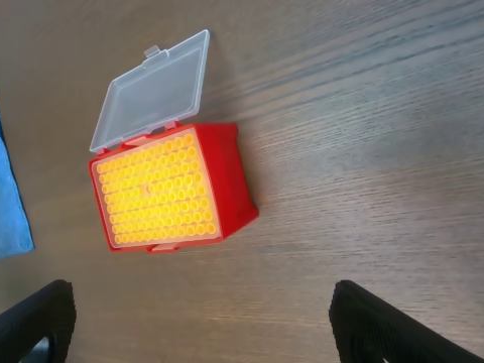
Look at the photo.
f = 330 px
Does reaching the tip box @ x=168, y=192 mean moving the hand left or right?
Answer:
left
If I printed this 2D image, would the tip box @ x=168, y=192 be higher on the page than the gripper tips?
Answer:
yes
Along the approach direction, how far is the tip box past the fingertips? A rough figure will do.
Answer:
14 cm
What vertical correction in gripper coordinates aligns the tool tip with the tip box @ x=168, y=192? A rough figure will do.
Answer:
down by 5 cm
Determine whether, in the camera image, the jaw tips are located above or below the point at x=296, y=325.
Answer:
above
